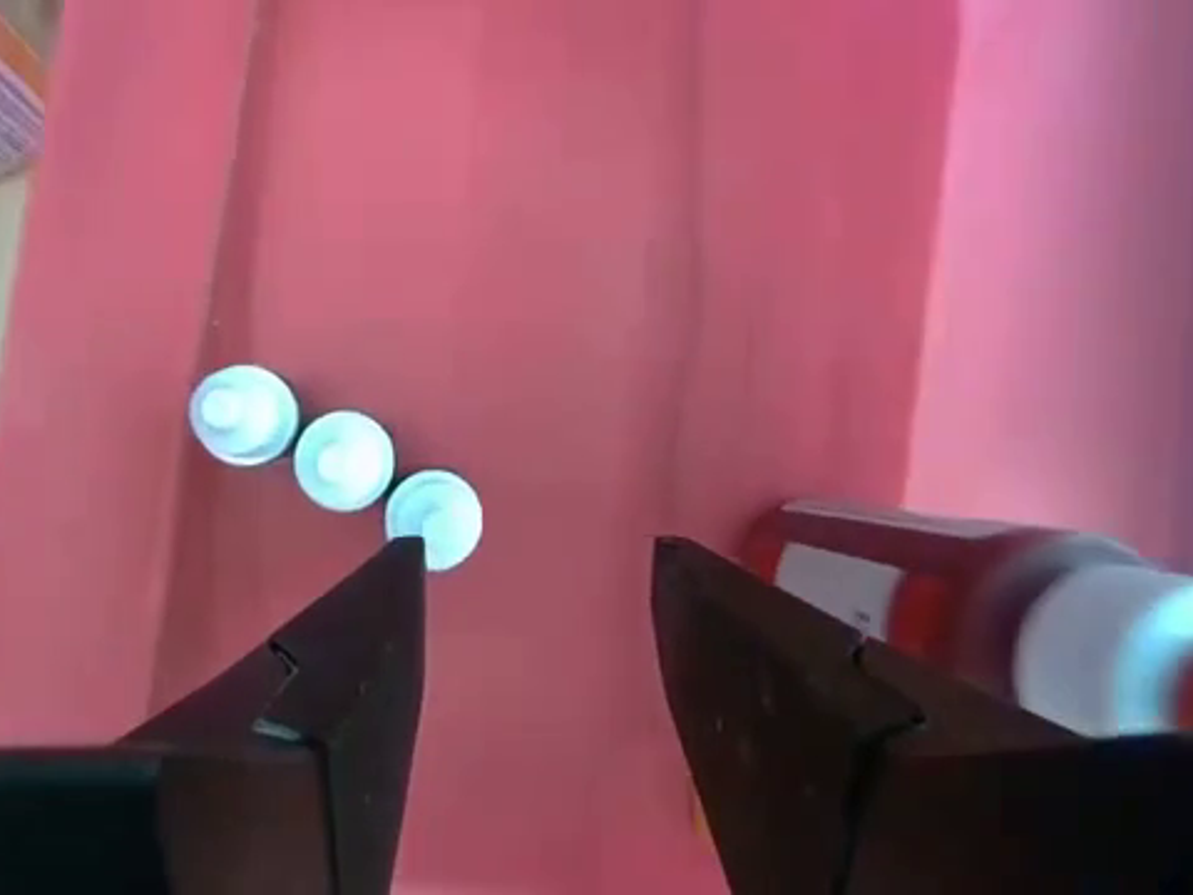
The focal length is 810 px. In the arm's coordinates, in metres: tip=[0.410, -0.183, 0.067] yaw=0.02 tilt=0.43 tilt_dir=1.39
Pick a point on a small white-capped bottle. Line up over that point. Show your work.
Small white-capped bottle: at (242, 401)
Spot straight below the gripper: (496, 551)
Offset right in the image ≈ -0.046 m
Offset up in the image ≈ 0.027 m
Image right, in the arm's axes = (cos(yaw), sin(yaw)) = (cos(0.02), sin(0.02)) = (1.000, 0.020)
Image up, in the arm's axes = (-sin(yaw), cos(yaw)) = (-0.020, 1.000)
Move = offset right × image right + offset up × image up = -0.046 × (1.000, 0.020) + 0.027 × (-0.020, 1.000) = (-0.047, 0.026) m
Target = tip + move = (0.410, -0.183) + (-0.047, 0.026) = (0.363, -0.157) m
Distance to move = √((-0.047)² + 0.026²) = 0.054 m
Already lined up (within 0.02 m)? 0.054 ≥ 0.02, so no
